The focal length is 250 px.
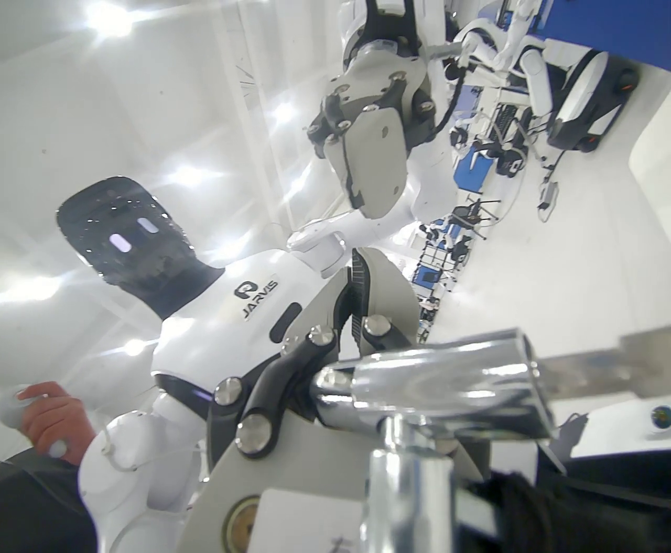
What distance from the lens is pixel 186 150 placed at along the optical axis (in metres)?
3.119

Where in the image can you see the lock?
(446, 383)

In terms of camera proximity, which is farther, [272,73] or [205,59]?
[272,73]

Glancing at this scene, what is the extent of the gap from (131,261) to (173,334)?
160mm

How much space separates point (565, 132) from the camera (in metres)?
1.863

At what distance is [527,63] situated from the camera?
5.332 feet

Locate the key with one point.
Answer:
(602, 366)

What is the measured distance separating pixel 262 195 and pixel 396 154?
4674mm

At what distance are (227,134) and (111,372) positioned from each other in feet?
12.195

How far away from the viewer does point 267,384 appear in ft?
0.225

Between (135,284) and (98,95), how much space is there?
3.211 m

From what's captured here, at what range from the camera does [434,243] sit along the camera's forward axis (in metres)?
5.040

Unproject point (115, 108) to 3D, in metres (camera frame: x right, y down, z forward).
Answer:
(-2.346, -1.649, 2.351)

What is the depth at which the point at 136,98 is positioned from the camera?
2.459m

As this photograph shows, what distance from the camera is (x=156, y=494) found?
0.929 ft

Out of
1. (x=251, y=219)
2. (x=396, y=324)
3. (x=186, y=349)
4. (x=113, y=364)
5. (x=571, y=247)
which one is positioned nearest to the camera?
(x=396, y=324)

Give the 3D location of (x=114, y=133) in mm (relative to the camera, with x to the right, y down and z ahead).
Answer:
(-2421, -1427, 2442)

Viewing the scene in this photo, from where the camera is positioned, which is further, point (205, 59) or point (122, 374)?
point (122, 374)

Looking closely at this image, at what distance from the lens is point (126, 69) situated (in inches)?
89.29
